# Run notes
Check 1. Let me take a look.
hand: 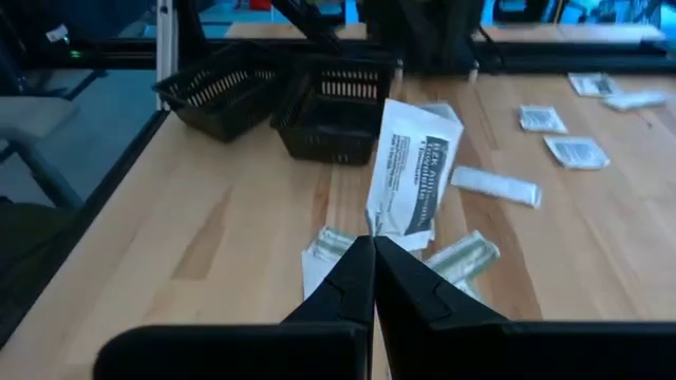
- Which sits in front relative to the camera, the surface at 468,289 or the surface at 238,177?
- The surface at 468,289.
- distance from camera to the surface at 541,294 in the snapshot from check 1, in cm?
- 27.3 centimetres.
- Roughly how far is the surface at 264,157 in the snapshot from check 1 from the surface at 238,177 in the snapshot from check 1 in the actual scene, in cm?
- 4.0 centimetres.
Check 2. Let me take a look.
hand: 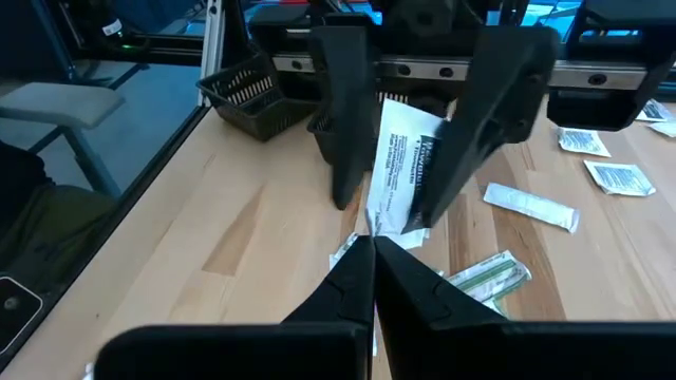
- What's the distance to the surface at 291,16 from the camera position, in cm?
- 16.7 centimetres.
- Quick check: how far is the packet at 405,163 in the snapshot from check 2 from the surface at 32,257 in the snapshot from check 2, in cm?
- 31.2 centimetres.
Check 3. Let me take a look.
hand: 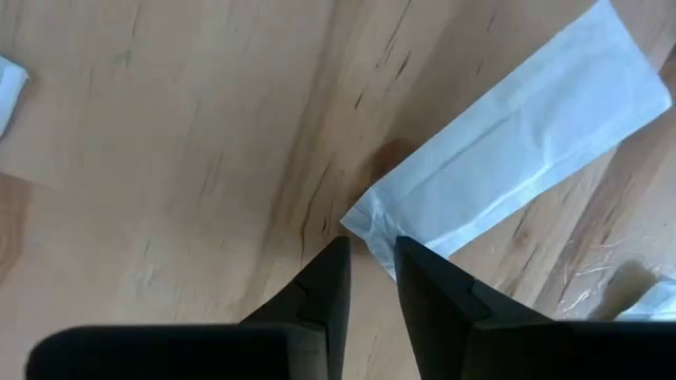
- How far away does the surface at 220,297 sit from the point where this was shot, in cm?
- 11.3 centimetres.
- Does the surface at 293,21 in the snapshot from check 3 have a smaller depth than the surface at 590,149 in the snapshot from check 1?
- Yep.
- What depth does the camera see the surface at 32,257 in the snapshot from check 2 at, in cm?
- 26.7 centimetres.
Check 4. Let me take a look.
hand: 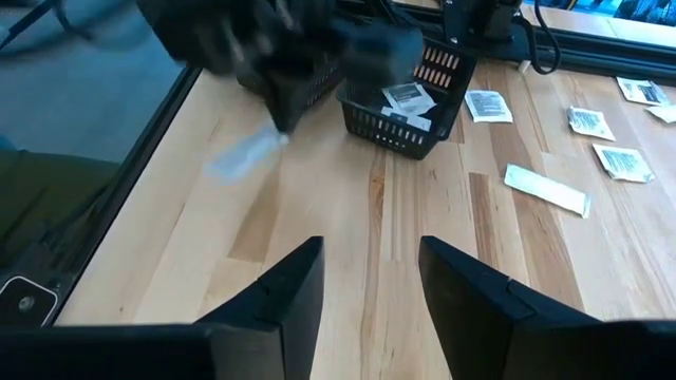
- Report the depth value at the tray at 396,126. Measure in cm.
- 33.1 centimetres.
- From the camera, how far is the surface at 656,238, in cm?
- 33.5 centimetres.
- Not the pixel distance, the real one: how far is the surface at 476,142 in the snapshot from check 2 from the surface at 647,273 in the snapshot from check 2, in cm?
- 27.6 centimetres.
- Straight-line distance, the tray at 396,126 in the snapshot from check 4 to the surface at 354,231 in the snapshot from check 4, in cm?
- 11.0 centimetres.
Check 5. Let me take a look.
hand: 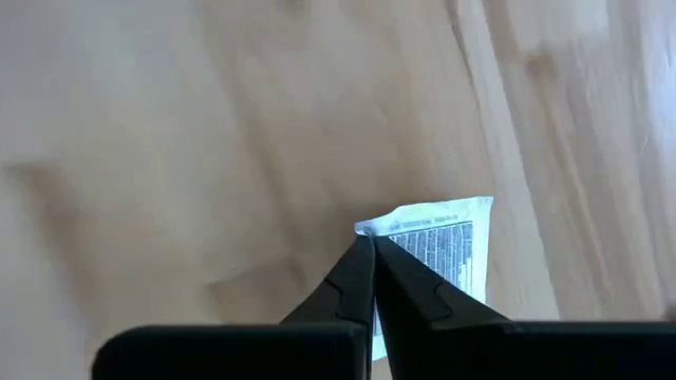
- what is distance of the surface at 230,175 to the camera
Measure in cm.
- 12.7 centimetres.
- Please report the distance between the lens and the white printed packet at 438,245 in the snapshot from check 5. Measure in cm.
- 12.5 centimetres.
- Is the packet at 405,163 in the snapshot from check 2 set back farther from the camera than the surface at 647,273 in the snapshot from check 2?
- Nope.
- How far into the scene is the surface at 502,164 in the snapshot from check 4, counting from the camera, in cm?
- 37.1 centimetres.
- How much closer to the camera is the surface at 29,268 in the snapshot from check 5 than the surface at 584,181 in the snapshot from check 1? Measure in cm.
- 22.6 centimetres.
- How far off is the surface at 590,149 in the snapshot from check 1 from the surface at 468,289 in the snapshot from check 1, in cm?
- 24.7 centimetres.
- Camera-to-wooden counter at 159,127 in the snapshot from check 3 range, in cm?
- 10.1 centimetres.
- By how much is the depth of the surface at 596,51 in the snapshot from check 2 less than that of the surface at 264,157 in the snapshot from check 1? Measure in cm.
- 25.0 centimetres.
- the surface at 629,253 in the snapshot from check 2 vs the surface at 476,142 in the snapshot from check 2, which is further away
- The surface at 629,253 in the snapshot from check 2.
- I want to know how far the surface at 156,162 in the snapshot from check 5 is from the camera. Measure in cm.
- 12.5 centimetres.
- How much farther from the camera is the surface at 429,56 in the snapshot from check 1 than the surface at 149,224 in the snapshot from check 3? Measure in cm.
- 38.2 centimetres.
